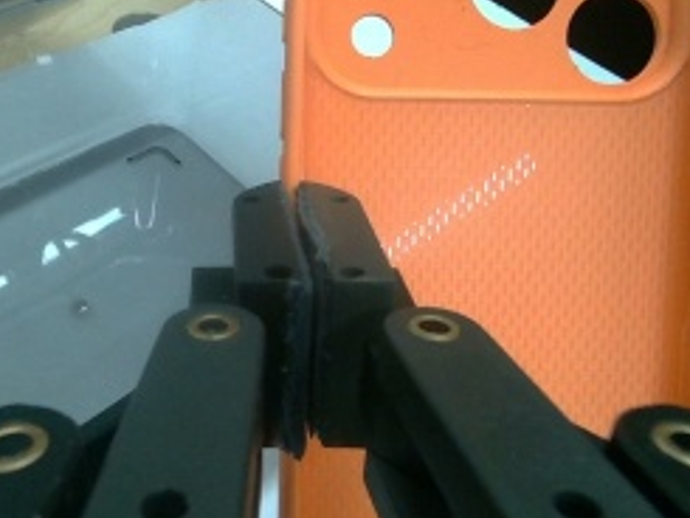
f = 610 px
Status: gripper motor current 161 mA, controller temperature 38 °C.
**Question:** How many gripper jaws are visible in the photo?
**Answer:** Two gripper jaws are visible.

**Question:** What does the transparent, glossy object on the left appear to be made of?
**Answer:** It appears to be made of clear plastic.

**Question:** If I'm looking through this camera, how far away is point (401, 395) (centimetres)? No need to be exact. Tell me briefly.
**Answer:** Maybe 7 centimeters.

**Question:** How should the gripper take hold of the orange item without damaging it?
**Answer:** It should grasp the item gently by its edges, avoiding excessive pressure that could bend or scratch it.

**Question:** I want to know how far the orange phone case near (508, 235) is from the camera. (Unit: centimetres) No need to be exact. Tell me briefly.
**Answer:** Around 15 centimeters.

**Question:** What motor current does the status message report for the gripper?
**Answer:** The status message reports a gripper motor current of 161 mA.

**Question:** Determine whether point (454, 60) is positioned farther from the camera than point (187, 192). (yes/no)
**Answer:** No

